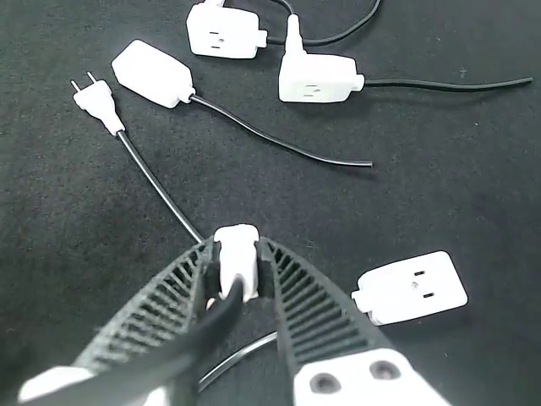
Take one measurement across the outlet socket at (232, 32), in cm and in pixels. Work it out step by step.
Actual size ≈ 5.6 cm
Edges: (187, 26), (266, 37)
Size in pixels = √((266 - 187)² + (37 - 26)²) = 80 px
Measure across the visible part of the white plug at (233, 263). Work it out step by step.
Actual size ≈ 1.2 cm
Edges: (220, 263), (256, 263)
Size in pixels = 256 - 220 = 36 px
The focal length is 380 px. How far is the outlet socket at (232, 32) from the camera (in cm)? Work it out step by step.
Depth = focal length × actual size / size in pixels = 380 × 5.6 / 80 = 26.6 cm
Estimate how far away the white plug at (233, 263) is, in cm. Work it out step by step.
Depth = focal length × actual size / size in pixels = 380 × 1.2 / 36 = 12.7 cm
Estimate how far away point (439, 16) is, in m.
0.31
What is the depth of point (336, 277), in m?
0.22
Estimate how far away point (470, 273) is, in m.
0.22
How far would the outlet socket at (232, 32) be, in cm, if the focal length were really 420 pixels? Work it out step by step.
Depth = focal length × actual size / size in pixels = 420 × 5.6 / 80 = 29.4 cm
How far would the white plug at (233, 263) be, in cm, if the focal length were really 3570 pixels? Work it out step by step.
Depth = focal length × actual size / size in pixels = 3570 × 1.2 / 36 = 119.0 cm
